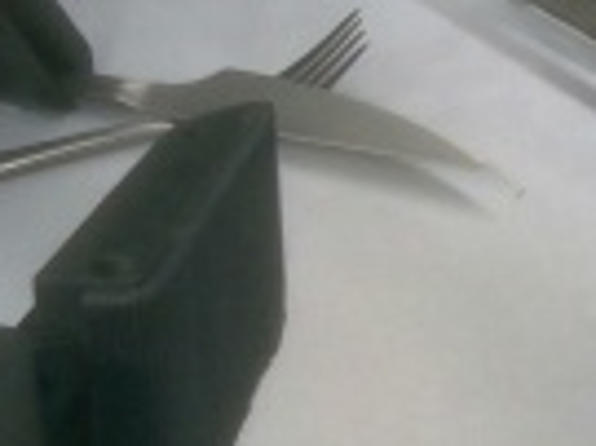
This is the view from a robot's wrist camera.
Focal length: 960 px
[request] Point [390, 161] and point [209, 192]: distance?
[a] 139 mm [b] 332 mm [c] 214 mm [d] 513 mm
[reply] [c] 214 mm
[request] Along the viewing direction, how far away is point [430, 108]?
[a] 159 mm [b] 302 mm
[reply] [b] 302 mm
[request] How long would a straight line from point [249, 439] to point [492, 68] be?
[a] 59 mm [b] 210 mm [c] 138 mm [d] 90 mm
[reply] [c] 138 mm
